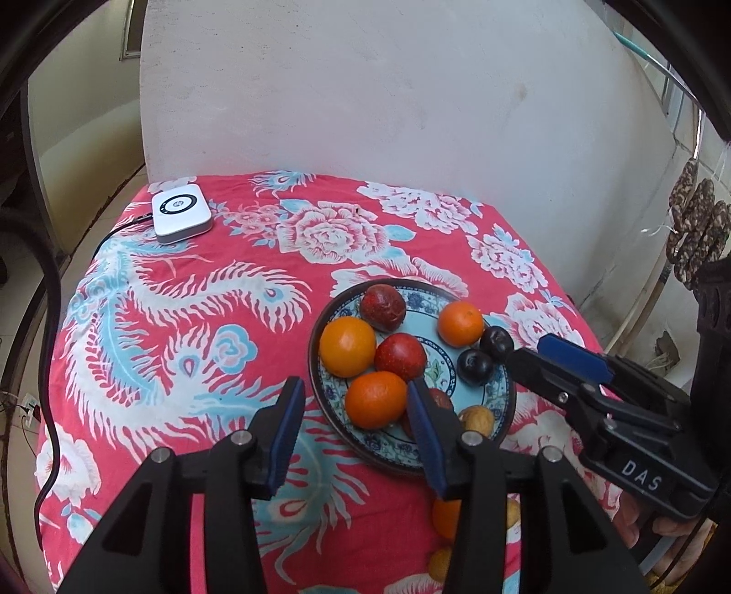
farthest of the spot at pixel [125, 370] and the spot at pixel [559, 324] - the spot at pixel [559, 324]
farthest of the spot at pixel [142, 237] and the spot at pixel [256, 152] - the spot at pixel [256, 152]
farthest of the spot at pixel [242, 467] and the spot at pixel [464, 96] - the spot at pixel [464, 96]
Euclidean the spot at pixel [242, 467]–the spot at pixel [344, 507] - 0.085 metres
